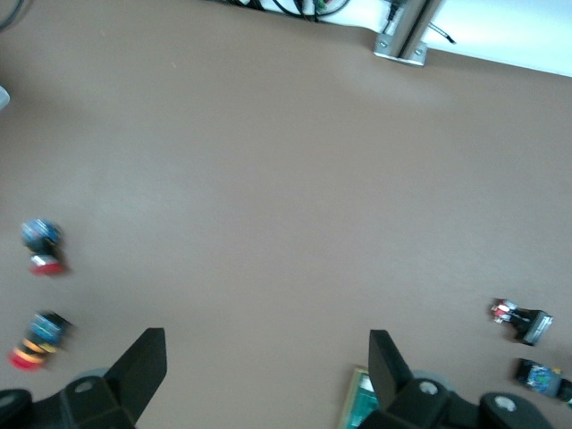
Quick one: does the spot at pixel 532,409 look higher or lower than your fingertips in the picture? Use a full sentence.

The spot at pixel 532,409 is lower in the picture.

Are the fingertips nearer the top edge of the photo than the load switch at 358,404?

Yes.

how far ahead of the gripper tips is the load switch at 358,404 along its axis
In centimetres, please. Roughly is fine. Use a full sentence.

Projected onto the approach axis, the distance from the fingertips to the load switch at 358,404 comes to 28 cm.

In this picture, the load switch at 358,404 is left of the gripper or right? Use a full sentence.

To bring the tool in line with the load switch at 358,404, nudge it right.

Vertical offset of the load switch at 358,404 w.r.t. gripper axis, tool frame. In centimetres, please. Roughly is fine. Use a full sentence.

The up/down move of the end effector in its own frame that lines it up with the load switch at 358,404 is 22 cm down.

